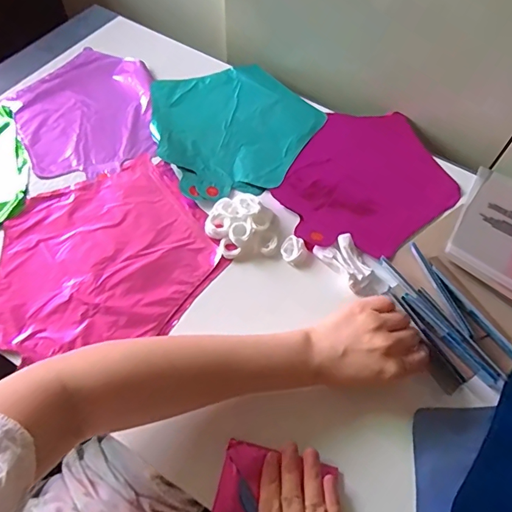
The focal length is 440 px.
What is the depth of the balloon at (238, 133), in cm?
60.7
